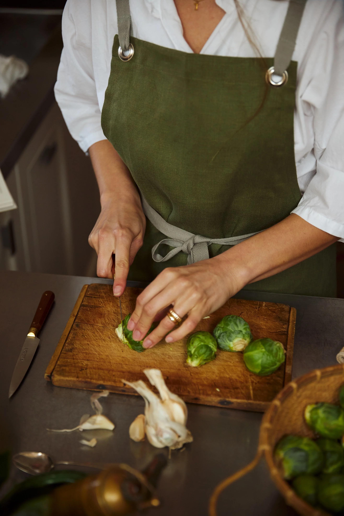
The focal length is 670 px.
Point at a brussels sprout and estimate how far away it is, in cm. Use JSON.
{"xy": [298, 456], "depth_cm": 74.6}
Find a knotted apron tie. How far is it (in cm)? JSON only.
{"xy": [184, 239], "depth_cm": 111.1}
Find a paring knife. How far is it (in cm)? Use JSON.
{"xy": [31, 341], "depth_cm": 97.4}
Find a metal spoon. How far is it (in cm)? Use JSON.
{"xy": [45, 463], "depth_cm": 81.5}
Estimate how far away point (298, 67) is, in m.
0.908
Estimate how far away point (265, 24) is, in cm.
89.8
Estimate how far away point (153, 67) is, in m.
0.963
